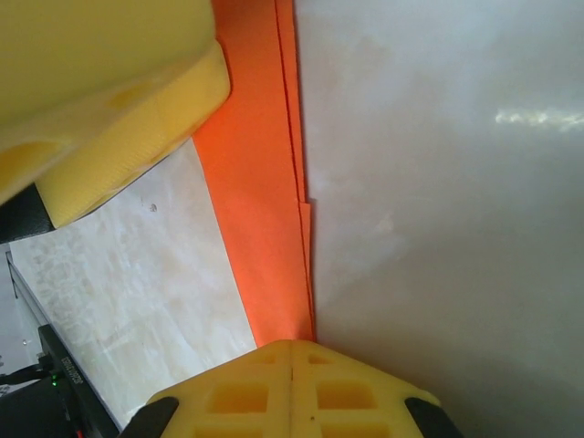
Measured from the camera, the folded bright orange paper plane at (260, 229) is 9.3 cm away.
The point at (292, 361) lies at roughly 7.7 cm from the camera.
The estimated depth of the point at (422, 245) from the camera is 6.5 cm.
